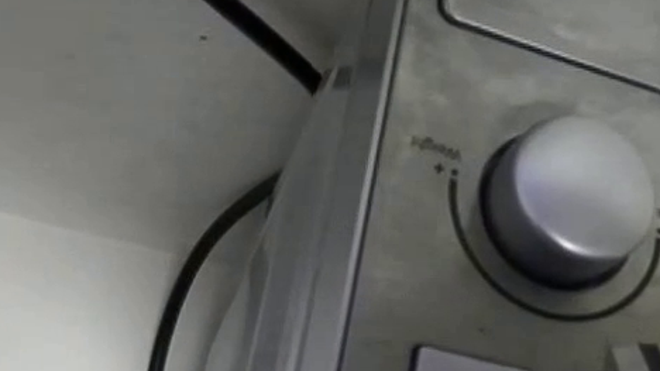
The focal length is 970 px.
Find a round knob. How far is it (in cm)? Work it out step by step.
Position in the image: (569, 191)
Edges: (508, 260), (627, 141)
Span in the image = √((627 - 508)² + (260 - 141)²) = 168 px
True span ≈ 3.2 cm
Depth = focal length · true span / span in the image = 970 · 3.2 / 168 = 18.5 cm
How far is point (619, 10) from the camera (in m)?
0.210
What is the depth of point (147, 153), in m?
0.374
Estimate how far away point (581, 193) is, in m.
0.177
